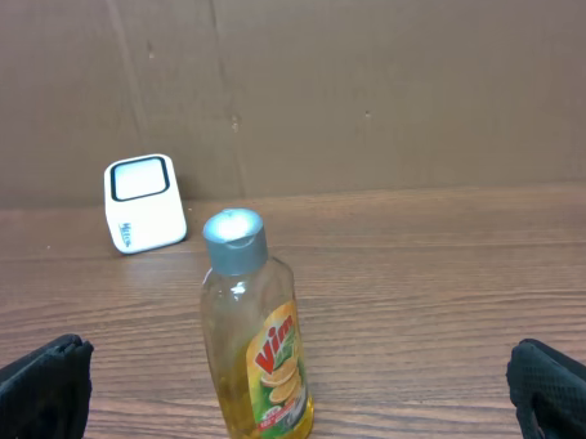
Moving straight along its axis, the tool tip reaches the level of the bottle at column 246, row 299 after 109 millimeters.
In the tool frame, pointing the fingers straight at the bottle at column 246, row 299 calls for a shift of 35 millimeters left and 66 millimeters down.
